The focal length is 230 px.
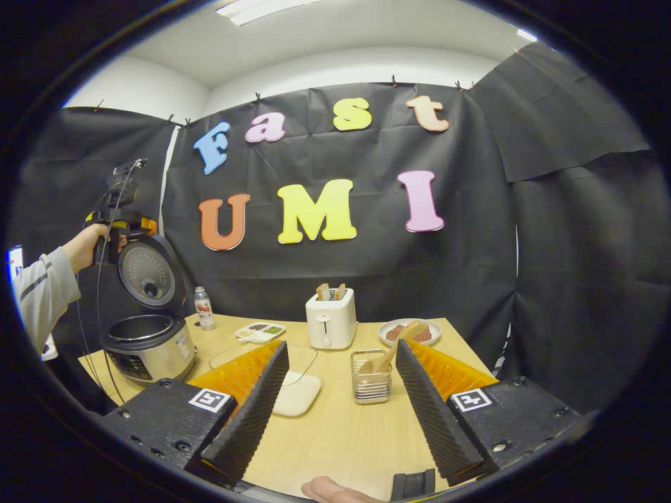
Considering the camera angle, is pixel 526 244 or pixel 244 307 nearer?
pixel 526 244

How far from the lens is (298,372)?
496 mm

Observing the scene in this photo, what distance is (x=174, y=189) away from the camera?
105.7cm

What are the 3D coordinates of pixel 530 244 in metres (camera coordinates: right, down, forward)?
(0.854, -0.040, 0.712)

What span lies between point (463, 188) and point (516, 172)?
316mm

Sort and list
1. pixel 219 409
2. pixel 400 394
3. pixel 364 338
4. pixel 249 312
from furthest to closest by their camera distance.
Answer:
pixel 249 312, pixel 364 338, pixel 400 394, pixel 219 409

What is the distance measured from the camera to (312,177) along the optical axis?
102.4 centimetres

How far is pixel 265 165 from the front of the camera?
1.048 metres

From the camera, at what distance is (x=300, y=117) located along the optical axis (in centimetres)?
103.1

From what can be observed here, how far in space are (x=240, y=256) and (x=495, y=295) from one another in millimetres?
1244

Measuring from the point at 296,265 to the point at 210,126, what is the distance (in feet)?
3.876

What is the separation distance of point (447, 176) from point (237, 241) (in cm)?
107.0

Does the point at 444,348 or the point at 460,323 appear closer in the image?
the point at 444,348

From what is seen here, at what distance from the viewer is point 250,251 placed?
3.409 feet

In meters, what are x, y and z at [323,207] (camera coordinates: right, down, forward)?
(-0.053, -0.226, 1.008)

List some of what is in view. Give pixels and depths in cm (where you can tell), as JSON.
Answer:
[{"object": "wooden table", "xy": [337, 441]}, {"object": "rice cooker", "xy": [148, 344]}, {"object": "small bottle", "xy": [203, 307], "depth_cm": 76.0}, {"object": "wire chopstick holder", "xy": [370, 378]}, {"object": "white toaster", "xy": [331, 317], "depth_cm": 62.0}, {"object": "small compartment tray", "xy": [261, 330], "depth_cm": 76.9}]

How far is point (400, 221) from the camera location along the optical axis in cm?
93.3

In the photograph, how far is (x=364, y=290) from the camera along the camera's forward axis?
3.114 ft
